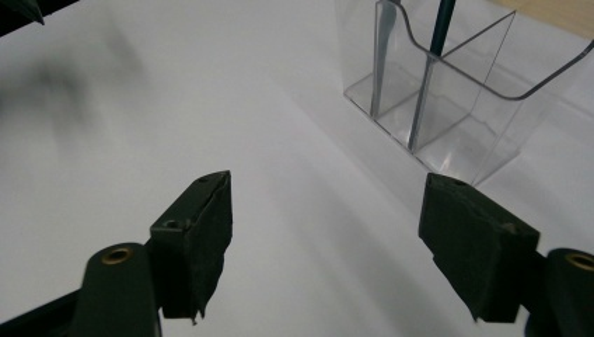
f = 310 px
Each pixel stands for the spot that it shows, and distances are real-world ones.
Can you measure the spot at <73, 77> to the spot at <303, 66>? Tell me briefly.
I get 28.1 centimeters.
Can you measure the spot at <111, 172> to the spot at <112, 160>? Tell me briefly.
I get 1.3 centimeters.
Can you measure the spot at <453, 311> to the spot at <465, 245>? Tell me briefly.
I get 11.2 centimeters.
